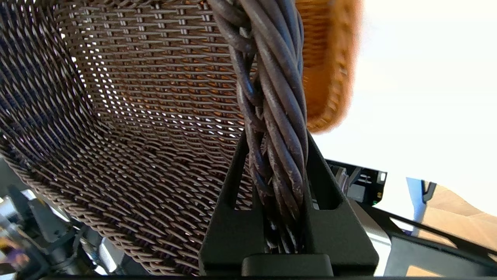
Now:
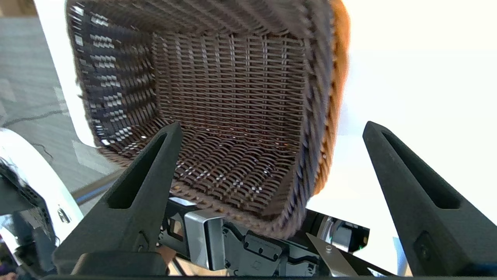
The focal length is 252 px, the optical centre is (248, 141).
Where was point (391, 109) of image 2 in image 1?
[424, 26]
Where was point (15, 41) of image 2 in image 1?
out of view
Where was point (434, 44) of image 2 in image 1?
out of view
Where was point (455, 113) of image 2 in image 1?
out of view
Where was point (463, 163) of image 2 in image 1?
out of view
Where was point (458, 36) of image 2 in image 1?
out of view
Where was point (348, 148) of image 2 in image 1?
[369, 82]
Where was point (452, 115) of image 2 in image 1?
out of view
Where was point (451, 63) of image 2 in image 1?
out of view
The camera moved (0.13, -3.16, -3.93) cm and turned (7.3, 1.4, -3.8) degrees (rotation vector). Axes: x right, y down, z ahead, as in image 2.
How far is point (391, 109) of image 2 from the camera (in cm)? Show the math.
Same point in image 1: (424, 26)
Lens distortion: small
Corrected for the turn = (424, 26) rotated by (-7.3, -1.4, 3.8) degrees = (413, 75)
Disparity in y = 75 - 109 = -34 px
Pixels from centre = 75 - 141 = -66 px
Depth = (focal length * move down - pixels from centre * move ahead) / disparity = (252 * (-3.16) - (-66) * (-3.93)) / (-34) = (-796.32 - 259.38) / (-34) = -1055.7 / (-34) = 31.1 cm
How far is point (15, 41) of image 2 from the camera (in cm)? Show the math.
Same point in image 1: out of view, so can't triangulate
Depth ~ 204.4 cm
